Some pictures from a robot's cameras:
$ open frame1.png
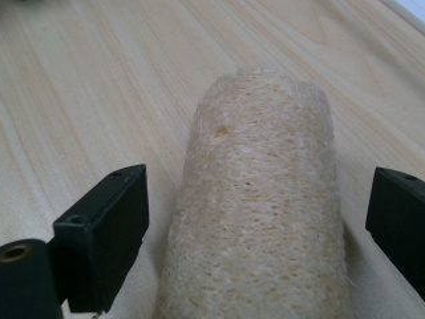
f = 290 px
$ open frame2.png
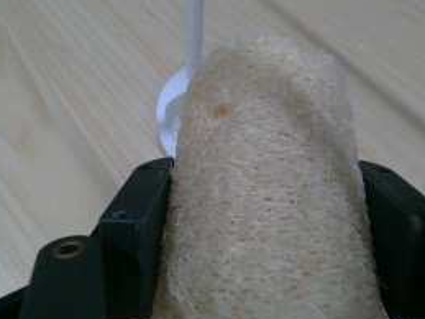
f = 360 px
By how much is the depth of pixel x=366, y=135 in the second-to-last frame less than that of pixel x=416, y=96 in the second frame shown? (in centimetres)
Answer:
7.9cm.
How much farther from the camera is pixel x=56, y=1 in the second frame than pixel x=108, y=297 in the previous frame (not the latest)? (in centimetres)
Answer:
15.4cm.
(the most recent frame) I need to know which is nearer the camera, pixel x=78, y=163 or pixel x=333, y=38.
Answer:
Pixel x=78, y=163.
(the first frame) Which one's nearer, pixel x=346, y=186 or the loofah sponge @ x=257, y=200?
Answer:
The loofah sponge @ x=257, y=200.
